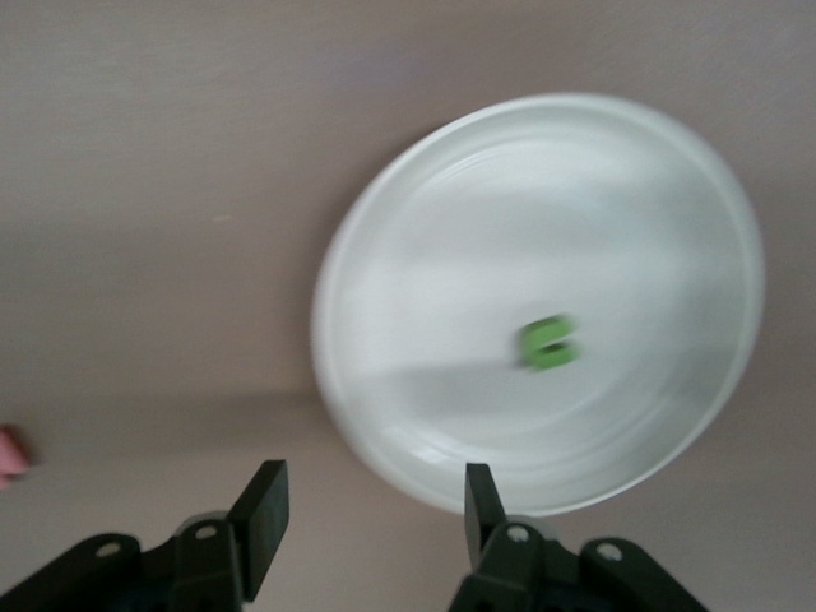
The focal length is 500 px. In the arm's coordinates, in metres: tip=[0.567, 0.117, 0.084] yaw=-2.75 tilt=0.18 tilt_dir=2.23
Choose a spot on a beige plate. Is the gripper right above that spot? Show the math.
Beige plate: pixel (381, 228)
Spot straight below the gripper: (379, 387)
Offset right in the picture ≈ 0.004 m
Offset up in the picture ≈ 0.075 m
Picture right, in the arm's axes = (cos(yaw), sin(yaw)) = (cos(-2.75), sin(-2.75)) = (-0.924, -0.382)
Picture up, in the arm's axes = (-sin(yaw), cos(yaw)) = (0.382, -0.924)
Move = offset right × picture right + offset up × picture up = 0.004 × (-0.924, -0.382) + 0.075 × (0.382, -0.924) = (0.025, -0.071) m
Goal = tip + move = (0.567, 0.117) + (0.025, -0.071) = (0.592, 0.046) m
Length of the move = √(0.025² + (-0.071)²) = 0.075 m
Lined up (within 0.02 m)? 0.075 ≥ 0.02, so no
